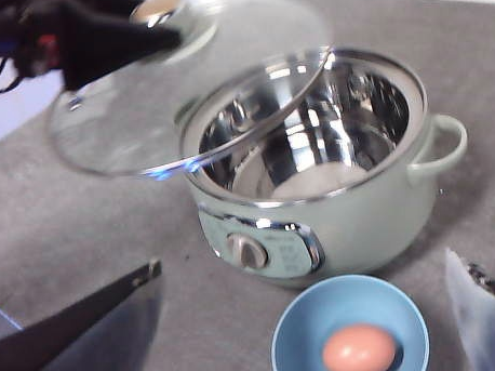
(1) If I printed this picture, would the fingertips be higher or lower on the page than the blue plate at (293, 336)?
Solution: higher
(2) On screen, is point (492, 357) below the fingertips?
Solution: yes
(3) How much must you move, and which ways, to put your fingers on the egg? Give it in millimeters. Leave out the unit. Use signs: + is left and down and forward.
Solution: (-40, 192, 192)
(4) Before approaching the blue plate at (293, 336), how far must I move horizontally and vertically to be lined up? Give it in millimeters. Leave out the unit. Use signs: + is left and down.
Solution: (13, 194)
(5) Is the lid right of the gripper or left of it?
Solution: left
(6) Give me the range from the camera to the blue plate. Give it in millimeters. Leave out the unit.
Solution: 402
